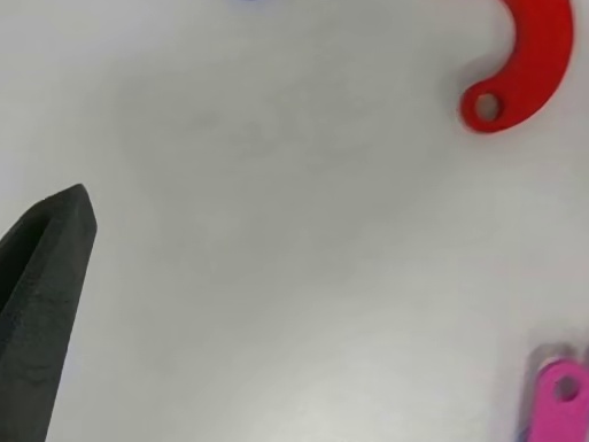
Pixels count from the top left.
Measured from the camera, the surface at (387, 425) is 10.0 inches away.
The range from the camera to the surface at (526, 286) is 10.0 inches.
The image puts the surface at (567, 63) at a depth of 9.6 inches.
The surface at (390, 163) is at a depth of 9.8 inches.
